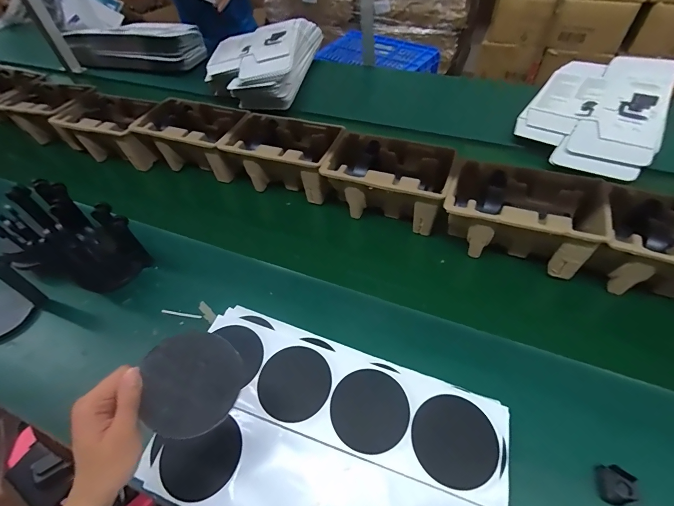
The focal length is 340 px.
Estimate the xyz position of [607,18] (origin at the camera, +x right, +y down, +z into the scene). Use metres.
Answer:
(1.056, -0.914, 1.317)

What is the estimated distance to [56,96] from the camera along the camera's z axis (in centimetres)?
85.2

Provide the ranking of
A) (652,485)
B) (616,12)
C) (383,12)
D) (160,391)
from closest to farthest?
(160,391) → (652,485) → (616,12) → (383,12)

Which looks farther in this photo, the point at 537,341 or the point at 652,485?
the point at 537,341

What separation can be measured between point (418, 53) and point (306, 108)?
28.23 inches

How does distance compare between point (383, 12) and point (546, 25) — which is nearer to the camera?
point (546, 25)

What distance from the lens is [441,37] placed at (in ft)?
5.449

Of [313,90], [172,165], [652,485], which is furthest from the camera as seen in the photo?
[313,90]

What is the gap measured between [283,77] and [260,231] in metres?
0.473

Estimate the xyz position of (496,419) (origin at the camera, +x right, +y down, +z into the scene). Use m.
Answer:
(0.188, 0.196, 0.397)

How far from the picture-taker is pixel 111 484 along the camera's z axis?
28.8 centimetres

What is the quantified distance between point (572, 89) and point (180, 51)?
1.216m

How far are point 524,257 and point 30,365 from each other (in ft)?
2.693

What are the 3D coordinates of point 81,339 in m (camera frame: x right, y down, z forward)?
(-0.416, 0.141, 0.550)

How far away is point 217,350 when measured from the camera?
0.333 m

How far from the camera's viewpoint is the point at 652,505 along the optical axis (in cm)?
38.3

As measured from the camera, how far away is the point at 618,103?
0.800 meters

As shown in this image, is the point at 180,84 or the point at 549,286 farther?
the point at 180,84

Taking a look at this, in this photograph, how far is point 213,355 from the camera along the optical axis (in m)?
0.331

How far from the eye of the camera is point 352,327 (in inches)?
21.97

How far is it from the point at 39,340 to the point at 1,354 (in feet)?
0.164

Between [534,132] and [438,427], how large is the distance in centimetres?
71.2

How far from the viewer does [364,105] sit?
0.959 m
